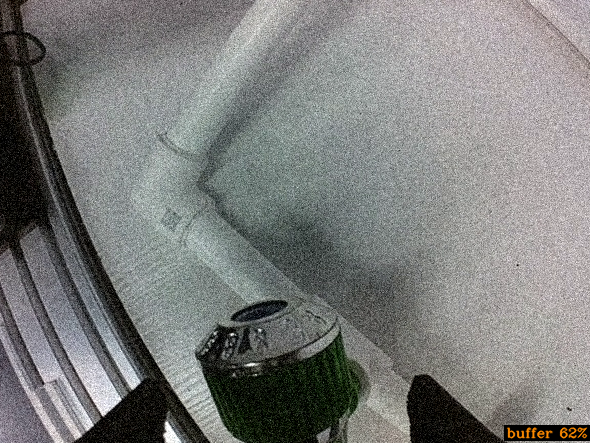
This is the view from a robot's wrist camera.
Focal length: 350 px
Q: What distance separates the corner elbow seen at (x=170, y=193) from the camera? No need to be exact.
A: Approximately 0.18 m
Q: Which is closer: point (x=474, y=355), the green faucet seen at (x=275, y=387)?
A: The green faucet seen at (x=275, y=387)
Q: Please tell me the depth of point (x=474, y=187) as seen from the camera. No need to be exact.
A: Approximately 0.24 m
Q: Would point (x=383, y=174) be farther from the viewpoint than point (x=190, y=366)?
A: Yes
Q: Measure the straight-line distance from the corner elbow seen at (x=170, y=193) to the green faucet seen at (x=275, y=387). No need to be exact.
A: Approximately 0.14 m
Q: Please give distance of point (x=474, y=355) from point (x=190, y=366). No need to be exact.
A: Approximately 0.19 m
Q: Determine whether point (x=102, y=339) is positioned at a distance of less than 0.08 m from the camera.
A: No
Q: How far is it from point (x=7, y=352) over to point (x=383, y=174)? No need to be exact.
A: Approximately 0.29 m
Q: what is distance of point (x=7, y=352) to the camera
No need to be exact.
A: Approximately 0.17 m
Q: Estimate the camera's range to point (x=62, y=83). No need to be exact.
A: Approximately 0.22 m
